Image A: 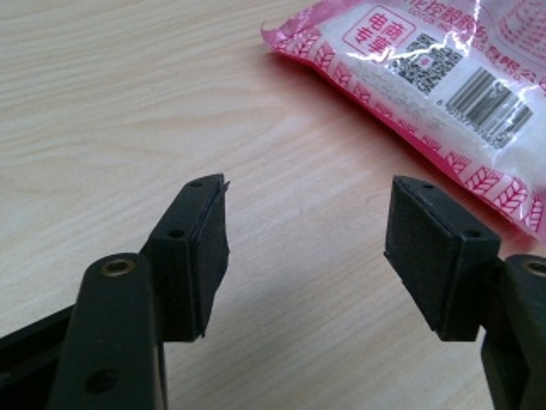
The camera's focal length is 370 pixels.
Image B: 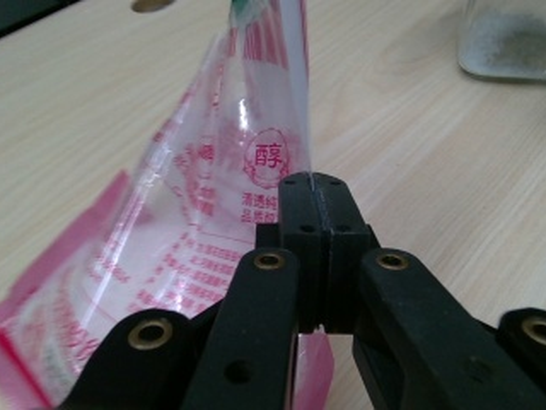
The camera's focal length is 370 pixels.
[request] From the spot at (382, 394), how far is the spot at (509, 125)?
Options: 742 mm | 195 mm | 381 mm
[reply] 195 mm
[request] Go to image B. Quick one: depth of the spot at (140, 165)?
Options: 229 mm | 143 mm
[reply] 229 mm
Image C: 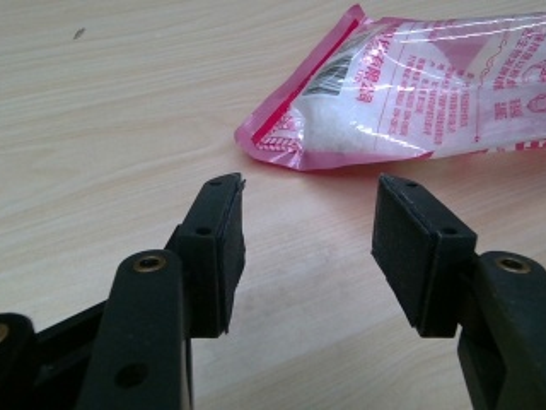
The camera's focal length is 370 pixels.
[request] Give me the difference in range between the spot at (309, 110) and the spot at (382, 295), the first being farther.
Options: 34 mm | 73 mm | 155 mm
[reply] 34 mm
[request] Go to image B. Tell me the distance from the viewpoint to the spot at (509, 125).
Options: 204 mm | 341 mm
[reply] 204 mm
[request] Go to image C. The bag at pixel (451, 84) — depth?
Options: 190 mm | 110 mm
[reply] 190 mm
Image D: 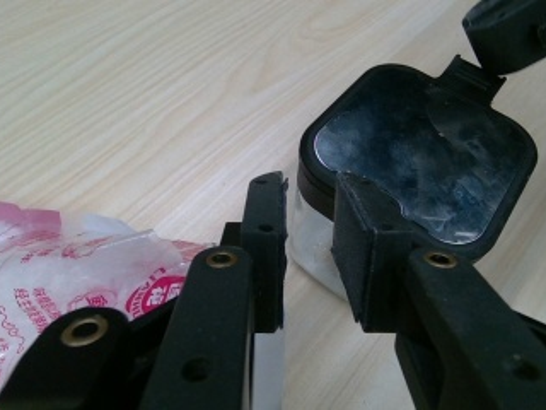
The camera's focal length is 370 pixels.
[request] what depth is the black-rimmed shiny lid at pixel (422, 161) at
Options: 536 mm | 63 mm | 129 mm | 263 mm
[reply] 129 mm
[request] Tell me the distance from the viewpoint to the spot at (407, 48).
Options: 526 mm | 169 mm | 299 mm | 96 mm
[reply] 299 mm
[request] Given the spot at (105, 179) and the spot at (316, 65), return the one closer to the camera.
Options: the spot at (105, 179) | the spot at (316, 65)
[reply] the spot at (105, 179)
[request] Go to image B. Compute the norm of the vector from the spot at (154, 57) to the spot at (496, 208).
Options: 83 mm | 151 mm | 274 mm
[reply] 274 mm
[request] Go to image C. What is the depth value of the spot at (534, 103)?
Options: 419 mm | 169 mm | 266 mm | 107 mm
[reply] 169 mm
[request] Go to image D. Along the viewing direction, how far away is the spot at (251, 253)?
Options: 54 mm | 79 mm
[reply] 79 mm
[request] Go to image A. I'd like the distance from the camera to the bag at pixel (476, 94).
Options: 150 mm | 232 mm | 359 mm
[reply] 150 mm
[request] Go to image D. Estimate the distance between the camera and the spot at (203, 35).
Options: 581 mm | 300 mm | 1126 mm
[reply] 300 mm
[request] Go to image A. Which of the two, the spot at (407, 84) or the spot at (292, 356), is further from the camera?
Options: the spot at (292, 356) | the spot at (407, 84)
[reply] the spot at (407, 84)
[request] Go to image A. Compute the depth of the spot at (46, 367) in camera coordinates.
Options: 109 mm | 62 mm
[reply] 62 mm
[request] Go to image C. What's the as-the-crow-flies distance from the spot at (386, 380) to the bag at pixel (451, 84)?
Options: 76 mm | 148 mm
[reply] 148 mm
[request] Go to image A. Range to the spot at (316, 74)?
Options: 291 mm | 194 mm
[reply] 194 mm
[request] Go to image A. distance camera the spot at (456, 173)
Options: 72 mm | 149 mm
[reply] 149 mm
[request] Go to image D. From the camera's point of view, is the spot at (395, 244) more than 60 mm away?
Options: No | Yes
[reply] Yes
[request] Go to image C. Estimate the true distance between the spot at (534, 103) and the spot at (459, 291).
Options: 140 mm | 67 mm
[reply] 140 mm
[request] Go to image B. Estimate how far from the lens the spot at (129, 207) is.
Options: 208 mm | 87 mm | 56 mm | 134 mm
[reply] 208 mm
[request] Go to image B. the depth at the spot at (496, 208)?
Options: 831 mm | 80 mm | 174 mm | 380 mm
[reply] 174 mm
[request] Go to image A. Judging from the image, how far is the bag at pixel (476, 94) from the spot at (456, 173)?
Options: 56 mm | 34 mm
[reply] 34 mm
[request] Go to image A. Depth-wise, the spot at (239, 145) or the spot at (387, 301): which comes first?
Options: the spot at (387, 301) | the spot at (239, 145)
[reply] the spot at (387, 301)
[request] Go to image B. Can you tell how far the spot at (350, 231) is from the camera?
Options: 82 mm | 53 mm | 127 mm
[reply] 82 mm
